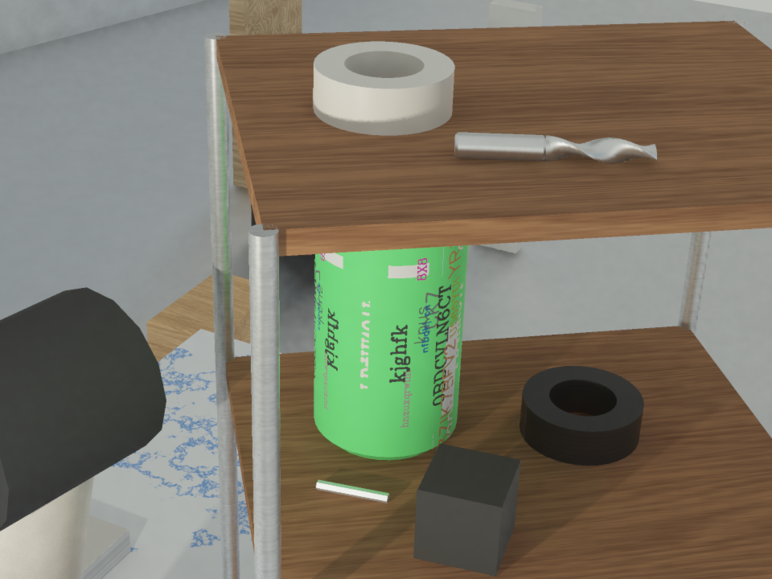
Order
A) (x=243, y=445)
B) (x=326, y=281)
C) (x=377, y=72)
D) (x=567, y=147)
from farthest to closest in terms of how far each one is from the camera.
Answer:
(x=243, y=445)
(x=326, y=281)
(x=377, y=72)
(x=567, y=147)

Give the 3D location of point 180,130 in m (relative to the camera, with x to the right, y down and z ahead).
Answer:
(-0.542, -0.419, 3.669)

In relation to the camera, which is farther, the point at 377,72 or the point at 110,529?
the point at 110,529

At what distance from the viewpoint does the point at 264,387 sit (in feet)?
1.590

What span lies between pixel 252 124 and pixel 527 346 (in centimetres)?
25.1

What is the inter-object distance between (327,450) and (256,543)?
132 mm

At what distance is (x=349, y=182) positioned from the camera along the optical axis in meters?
0.498

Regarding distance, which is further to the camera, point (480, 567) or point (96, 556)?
point (96, 556)

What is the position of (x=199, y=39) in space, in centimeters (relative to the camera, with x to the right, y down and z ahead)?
(-57.9, -78.0, 433.2)

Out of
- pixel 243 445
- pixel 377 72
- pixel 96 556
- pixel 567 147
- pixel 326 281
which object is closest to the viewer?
pixel 567 147

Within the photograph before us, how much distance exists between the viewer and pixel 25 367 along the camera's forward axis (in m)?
0.584

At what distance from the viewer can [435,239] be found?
475mm

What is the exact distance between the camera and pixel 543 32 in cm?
65.6

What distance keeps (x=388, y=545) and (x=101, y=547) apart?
0.560 meters

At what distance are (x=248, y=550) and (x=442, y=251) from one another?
602 mm

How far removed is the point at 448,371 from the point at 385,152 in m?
0.142

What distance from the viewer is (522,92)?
583 millimetres

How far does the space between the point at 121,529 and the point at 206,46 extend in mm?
581

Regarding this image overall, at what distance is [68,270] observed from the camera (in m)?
2.962

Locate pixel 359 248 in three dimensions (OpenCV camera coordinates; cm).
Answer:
(-0.9, -1.4, 47.1)

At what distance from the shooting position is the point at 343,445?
2.097 feet

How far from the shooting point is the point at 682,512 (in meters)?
0.615

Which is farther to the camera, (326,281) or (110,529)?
(110,529)
